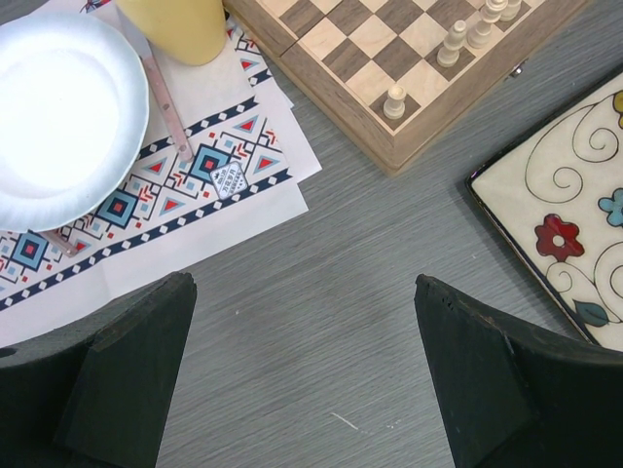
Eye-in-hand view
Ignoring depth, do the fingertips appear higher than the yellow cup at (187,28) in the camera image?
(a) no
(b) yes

a

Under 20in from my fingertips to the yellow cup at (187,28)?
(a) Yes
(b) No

a

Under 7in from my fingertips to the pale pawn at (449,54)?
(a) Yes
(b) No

b

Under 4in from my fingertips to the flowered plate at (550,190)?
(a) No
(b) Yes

a

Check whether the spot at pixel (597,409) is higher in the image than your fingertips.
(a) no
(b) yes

a

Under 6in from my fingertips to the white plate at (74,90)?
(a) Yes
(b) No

b

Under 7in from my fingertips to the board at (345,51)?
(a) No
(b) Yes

a

